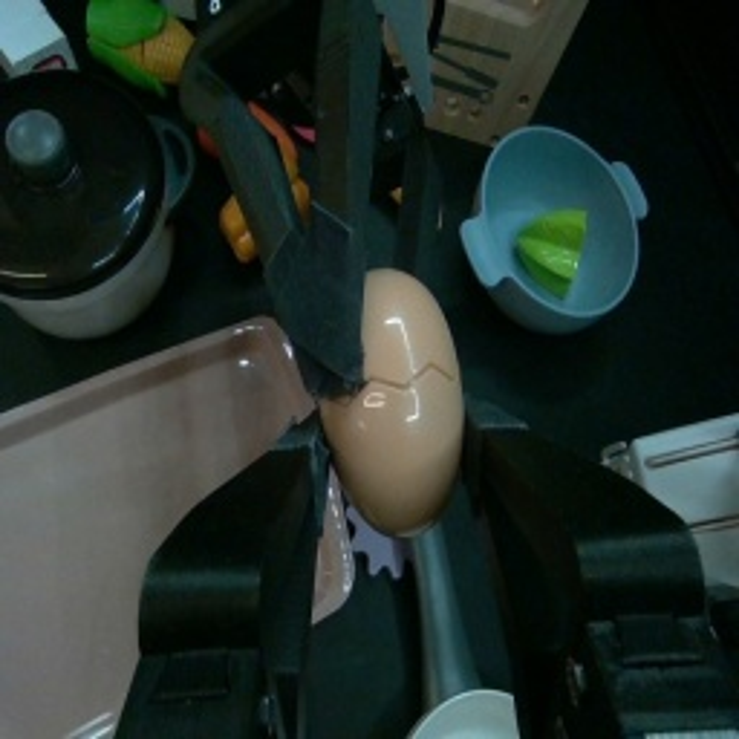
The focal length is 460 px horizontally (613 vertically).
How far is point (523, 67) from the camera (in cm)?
33.2
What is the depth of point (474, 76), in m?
0.34
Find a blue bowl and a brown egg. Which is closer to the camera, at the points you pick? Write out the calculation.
Blue bowl: at (532, 174), depth ~ 34.5 cm
Brown egg: at (396, 445), depth ~ 10.9 cm
Compare the depths: 10.9 < 34.5
Closer to the camera: brown egg
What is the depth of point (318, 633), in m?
0.26
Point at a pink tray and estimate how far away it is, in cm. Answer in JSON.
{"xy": [96, 474], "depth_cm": 25.8}
